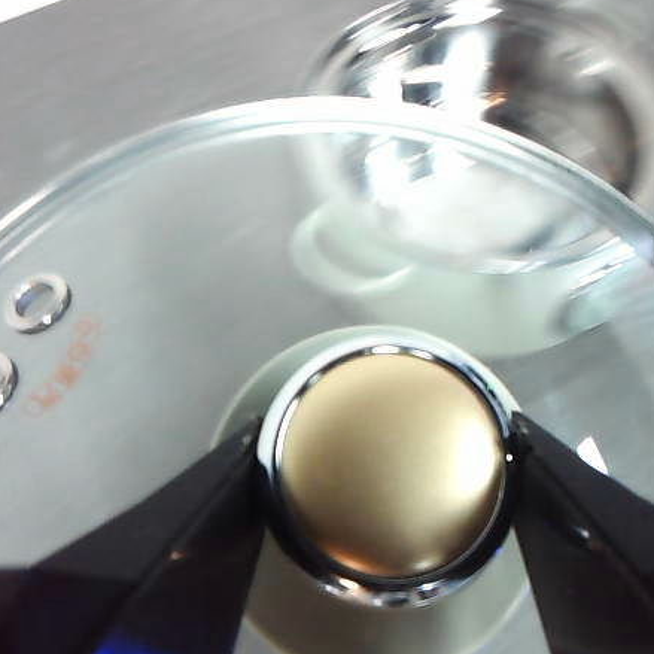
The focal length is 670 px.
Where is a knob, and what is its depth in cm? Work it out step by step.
Position in the image: (389, 464)
Edges: (365, 605), (408, 332)
Size in pixels = √((408 - 365)² + (605 - 332)²) = 276 px
True size ≈ 4.4 cm
Distance from the camera = focal length × true size / size in pixels = 670 × 4.4 / 276 = 10.7 cm
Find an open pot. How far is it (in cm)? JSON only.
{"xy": [556, 84], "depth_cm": 50.5}
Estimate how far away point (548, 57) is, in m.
0.493
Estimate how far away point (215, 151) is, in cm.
31.1
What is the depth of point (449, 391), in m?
0.112
